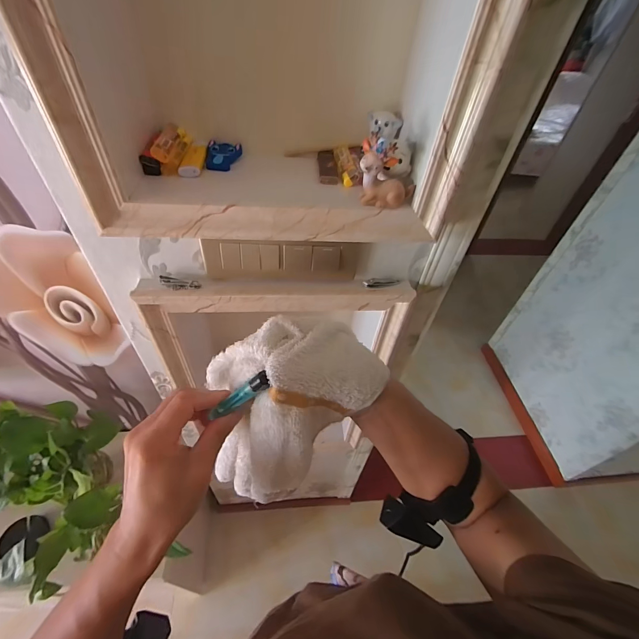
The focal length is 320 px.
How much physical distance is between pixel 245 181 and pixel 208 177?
45mm

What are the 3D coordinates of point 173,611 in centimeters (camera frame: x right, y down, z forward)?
(-43.7, 87.2, 97.1)

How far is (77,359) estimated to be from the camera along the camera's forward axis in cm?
70.2

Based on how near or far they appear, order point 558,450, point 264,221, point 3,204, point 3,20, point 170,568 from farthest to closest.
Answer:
point 558,450
point 170,568
point 3,204
point 264,221
point 3,20

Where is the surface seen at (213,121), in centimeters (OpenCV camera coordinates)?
(-13.4, -25.1, 41.2)

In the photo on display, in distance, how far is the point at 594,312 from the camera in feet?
3.920

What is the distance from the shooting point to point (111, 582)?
22.6 centimetres

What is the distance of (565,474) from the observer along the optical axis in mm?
1322

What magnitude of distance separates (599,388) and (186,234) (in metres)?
1.496

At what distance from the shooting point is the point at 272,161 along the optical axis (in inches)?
16.63

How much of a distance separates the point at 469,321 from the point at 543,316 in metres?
0.557

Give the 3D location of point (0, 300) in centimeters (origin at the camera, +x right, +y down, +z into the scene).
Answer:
(-58.0, -3.4, 59.1)

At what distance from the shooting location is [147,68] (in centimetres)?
35.9

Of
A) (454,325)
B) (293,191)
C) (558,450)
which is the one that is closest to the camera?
(293,191)

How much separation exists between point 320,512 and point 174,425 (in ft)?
3.778

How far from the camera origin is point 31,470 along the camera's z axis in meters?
0.688

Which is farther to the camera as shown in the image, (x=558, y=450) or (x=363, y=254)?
(x=558, y=450)

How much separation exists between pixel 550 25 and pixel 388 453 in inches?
15.79

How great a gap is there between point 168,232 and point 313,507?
1173mm

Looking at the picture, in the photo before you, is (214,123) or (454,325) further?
(454,325)

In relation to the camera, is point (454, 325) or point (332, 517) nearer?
point (332, 517)

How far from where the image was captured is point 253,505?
3.852 feet

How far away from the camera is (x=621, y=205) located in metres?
1.079
